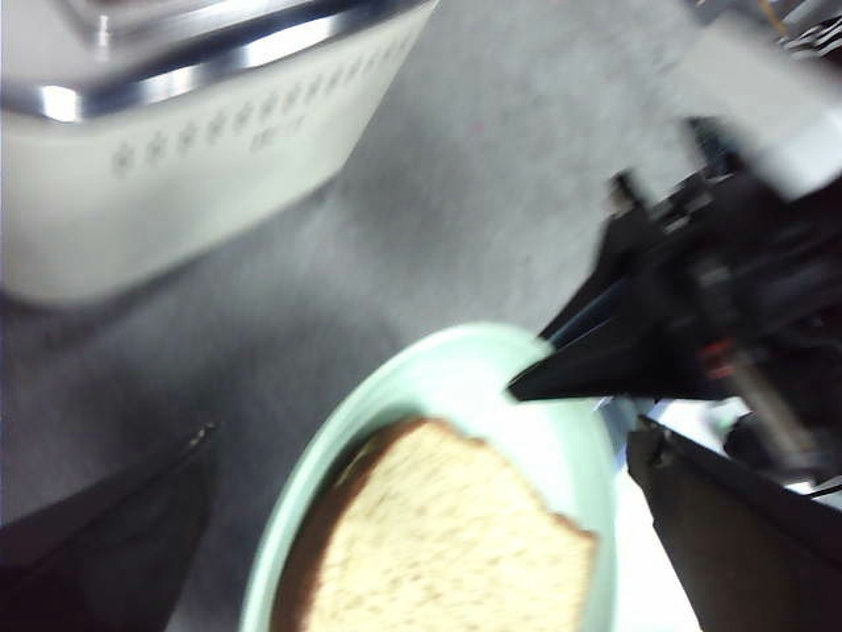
With the camera turned upside down around its lens axis, which side of the toaster at (173,184) would the bread at (447,553) be on, right or left? Answer: Left
Would the toaster at (173,184) survive a crop that discards the left half of the image? Answer: No
